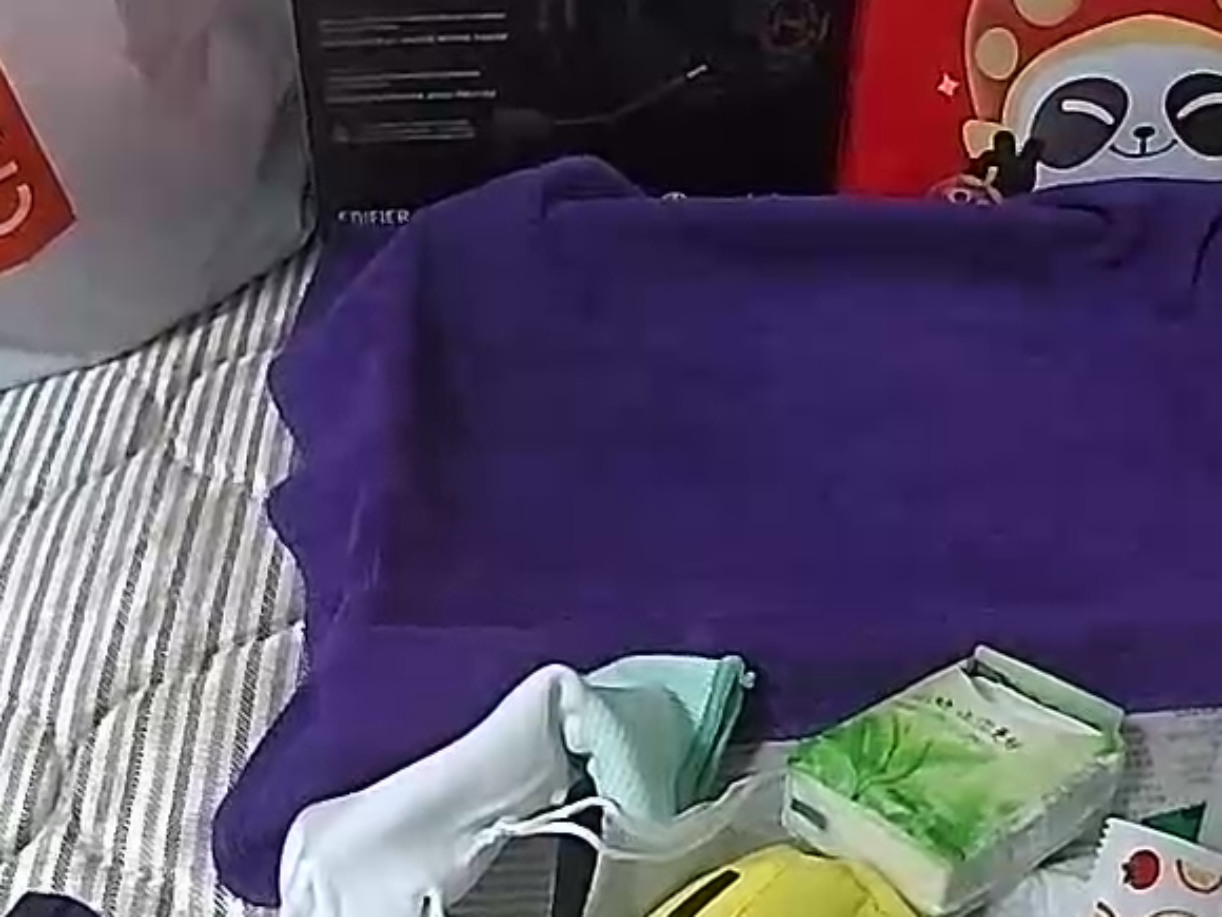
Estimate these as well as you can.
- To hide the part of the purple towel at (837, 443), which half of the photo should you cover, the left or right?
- Right.
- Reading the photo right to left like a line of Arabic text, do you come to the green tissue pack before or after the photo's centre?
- Before.
